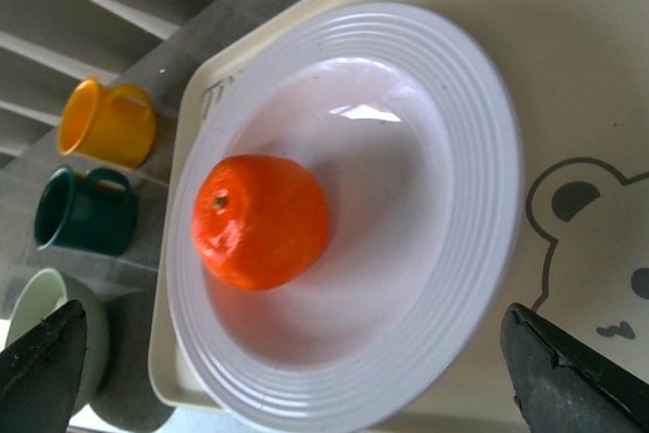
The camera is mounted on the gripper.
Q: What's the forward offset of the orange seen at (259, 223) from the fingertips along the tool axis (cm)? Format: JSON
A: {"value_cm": 13}
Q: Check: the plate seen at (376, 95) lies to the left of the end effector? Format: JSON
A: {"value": false}
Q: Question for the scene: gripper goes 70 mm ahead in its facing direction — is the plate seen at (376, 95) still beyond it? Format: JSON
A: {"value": true}
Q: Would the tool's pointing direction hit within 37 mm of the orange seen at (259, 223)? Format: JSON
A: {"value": false}
